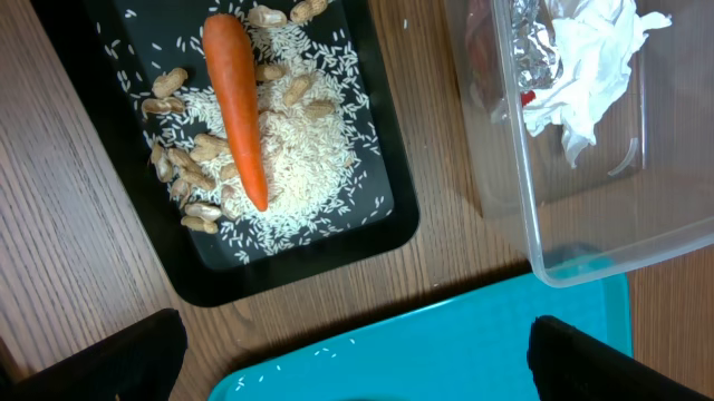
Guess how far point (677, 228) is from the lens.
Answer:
25.4 cm
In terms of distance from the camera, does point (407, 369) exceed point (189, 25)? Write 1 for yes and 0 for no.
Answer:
1
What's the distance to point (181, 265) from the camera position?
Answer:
27.4 cm
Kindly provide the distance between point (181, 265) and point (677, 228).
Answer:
36.3 cm
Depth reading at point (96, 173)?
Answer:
27.0 cm
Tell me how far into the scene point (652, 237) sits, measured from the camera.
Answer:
25.2 cm
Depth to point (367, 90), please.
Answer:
27.7 cm
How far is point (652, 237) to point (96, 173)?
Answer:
40.6 cm
